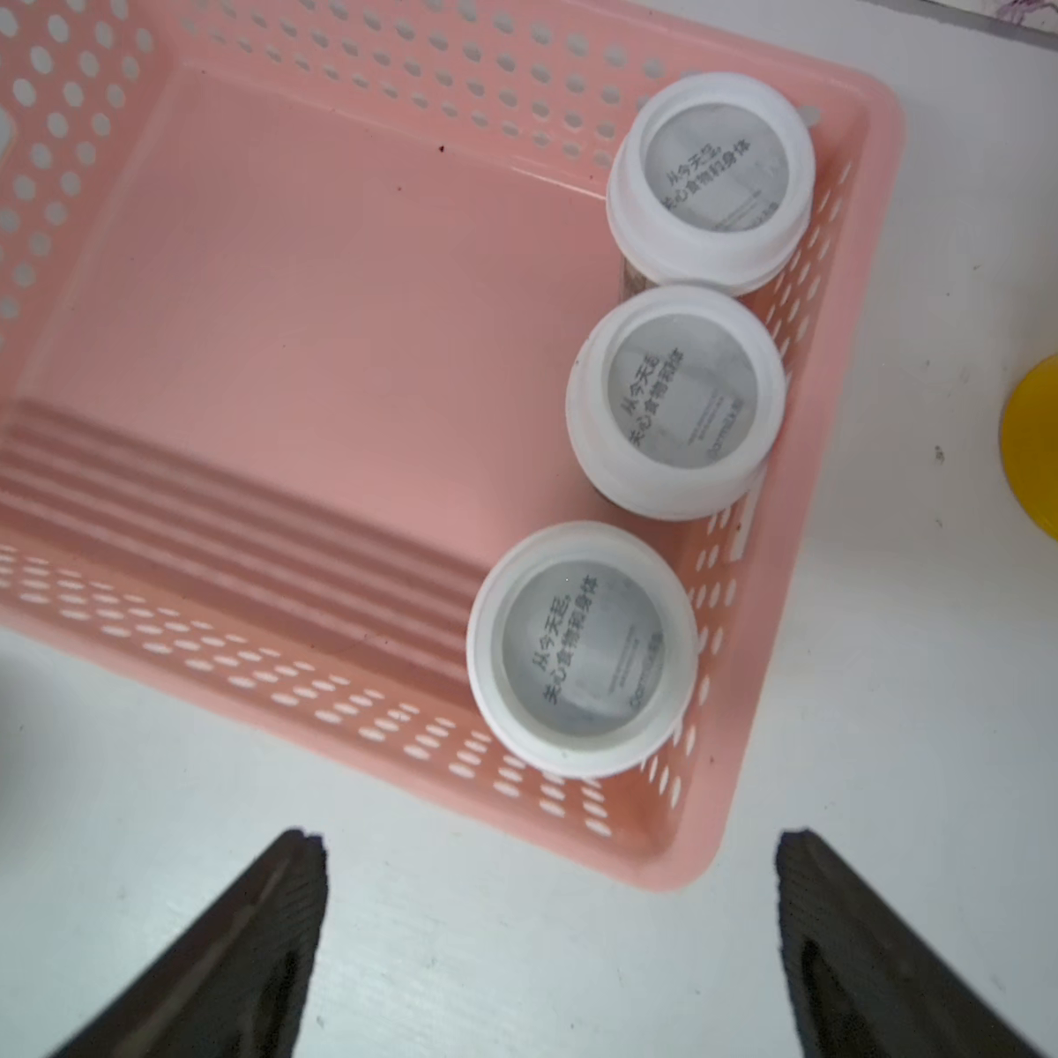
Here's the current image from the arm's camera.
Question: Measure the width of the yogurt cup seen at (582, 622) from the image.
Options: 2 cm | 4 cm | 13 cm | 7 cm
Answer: 7 cm

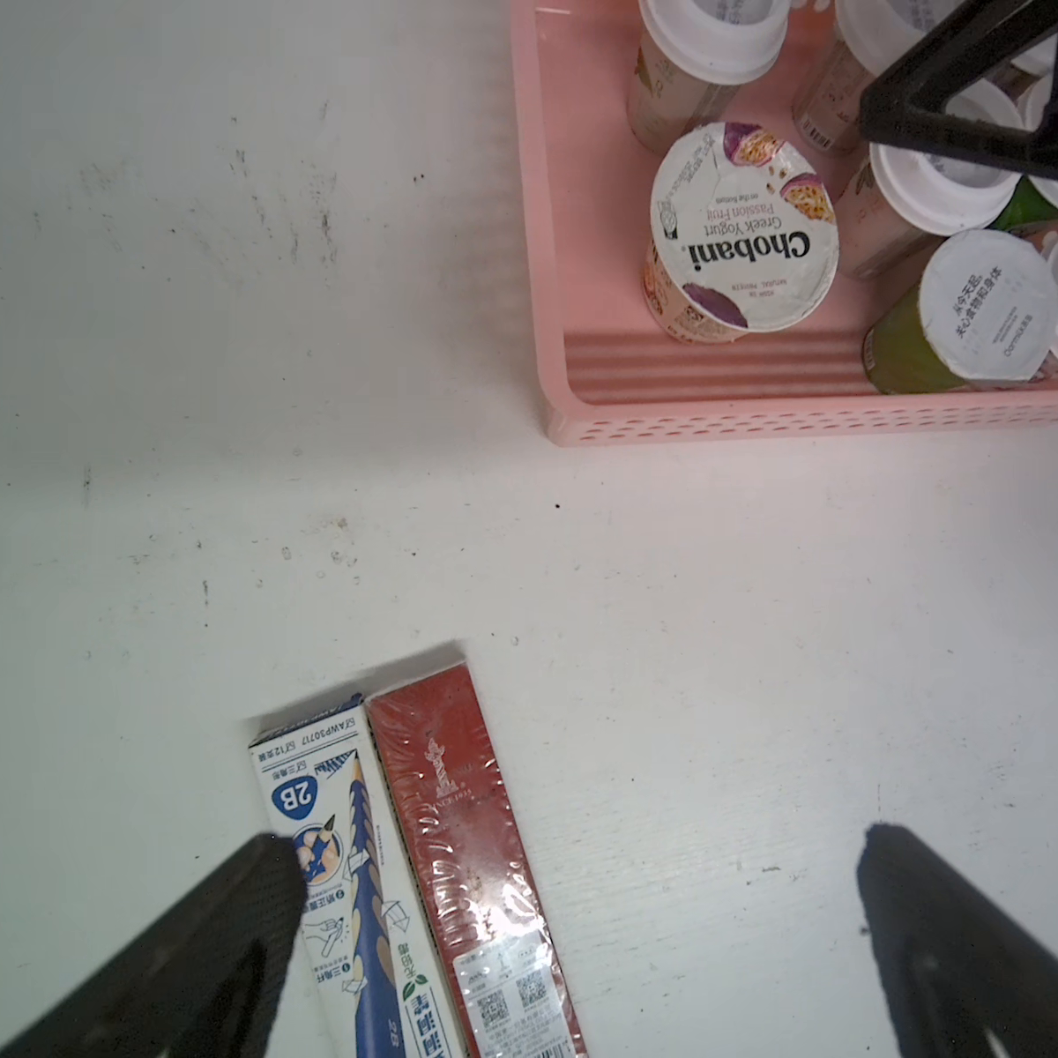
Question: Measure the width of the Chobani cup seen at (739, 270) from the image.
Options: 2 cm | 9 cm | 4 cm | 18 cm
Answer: 9 cm

